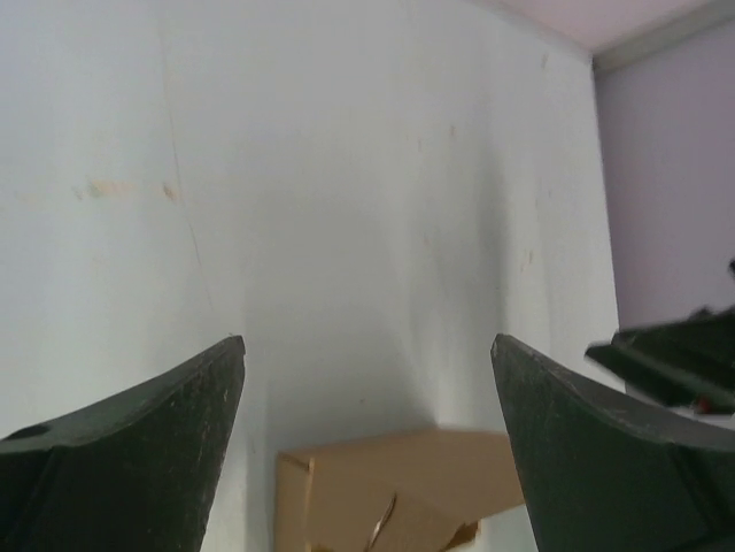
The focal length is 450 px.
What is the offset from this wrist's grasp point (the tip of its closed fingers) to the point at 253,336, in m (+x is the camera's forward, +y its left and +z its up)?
(0.191, 0.088, -0.018)

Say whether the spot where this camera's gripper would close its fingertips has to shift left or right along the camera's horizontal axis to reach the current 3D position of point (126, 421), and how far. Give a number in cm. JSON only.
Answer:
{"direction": "left", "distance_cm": 4.3}

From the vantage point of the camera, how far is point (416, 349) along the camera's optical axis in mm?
441

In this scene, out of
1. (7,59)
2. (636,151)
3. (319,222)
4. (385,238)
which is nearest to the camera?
(7,59)

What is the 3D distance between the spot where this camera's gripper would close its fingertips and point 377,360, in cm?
26.6

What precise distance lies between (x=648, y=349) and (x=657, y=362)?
0.01 meters

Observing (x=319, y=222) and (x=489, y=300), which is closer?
(x=319, y=222)

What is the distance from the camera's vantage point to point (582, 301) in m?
0.65

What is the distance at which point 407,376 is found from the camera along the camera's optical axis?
0.43 metres

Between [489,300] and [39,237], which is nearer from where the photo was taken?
[39,237]

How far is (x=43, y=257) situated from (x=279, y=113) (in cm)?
20.3

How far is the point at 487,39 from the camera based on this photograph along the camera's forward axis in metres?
0.55

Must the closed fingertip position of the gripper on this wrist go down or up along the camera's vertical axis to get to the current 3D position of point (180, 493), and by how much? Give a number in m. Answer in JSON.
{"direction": "down", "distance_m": 0.028}

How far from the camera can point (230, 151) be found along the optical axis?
1.113ft

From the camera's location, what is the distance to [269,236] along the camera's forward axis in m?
0.35

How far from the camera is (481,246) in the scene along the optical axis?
0.52 metres

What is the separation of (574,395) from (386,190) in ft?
1.18

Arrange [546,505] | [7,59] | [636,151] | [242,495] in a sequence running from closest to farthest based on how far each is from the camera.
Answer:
[546,505] → [7,59] → [242,495] → [636,151]

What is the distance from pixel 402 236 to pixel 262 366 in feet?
0.61

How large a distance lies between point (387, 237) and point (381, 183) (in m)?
0.05

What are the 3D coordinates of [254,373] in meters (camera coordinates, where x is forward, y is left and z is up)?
(0.339, 0.089, -0.063)

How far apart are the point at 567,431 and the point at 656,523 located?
0.03 m

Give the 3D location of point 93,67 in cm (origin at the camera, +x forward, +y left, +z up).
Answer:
(28.5, 18.1, 14.6)

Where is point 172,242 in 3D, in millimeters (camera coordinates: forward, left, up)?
(309, 138, 34)

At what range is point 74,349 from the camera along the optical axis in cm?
27.0

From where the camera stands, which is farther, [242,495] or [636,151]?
[636,151]

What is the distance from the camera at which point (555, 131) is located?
639mm
